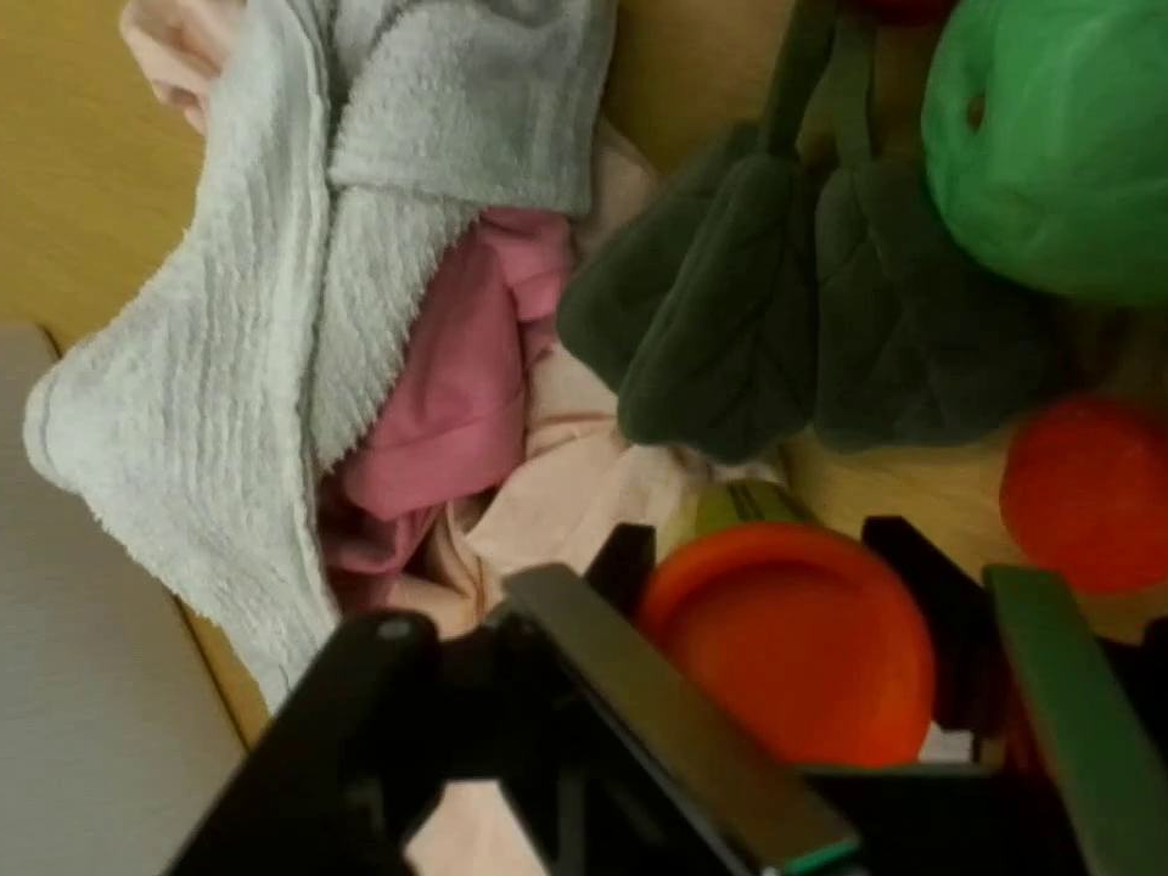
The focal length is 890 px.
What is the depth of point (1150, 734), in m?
0.091
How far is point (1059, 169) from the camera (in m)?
0.159
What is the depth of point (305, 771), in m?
0.088
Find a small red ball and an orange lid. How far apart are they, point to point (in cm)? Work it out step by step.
Small red ball: pixel (1110, 494), depth ≈ 19.8 cm
Orange lid: pixel (790, 645), depth ≈ 12.8 cm
Offset in the image plane ≈ 8.8 cm
Depth offset = 19.8 - 12.8 = 7.0 cm
Distance = √(offset in the image plane² + depth offset²) = √(8.8² + 7.0²) = 11.2 cm
